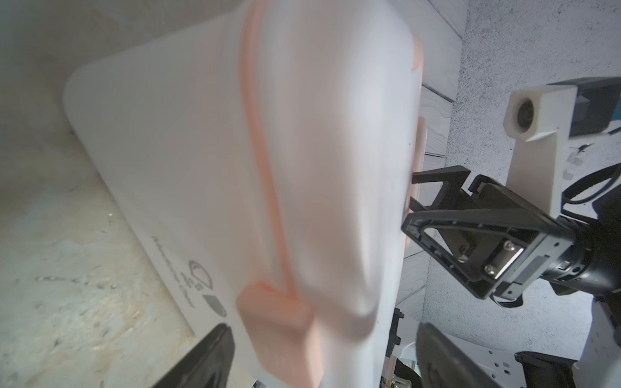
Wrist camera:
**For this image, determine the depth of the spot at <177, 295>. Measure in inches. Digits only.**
6.2

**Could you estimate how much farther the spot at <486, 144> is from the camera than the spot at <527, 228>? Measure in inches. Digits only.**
15.7

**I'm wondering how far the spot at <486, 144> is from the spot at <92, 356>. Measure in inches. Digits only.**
28.0

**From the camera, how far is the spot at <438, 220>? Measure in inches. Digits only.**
5.8

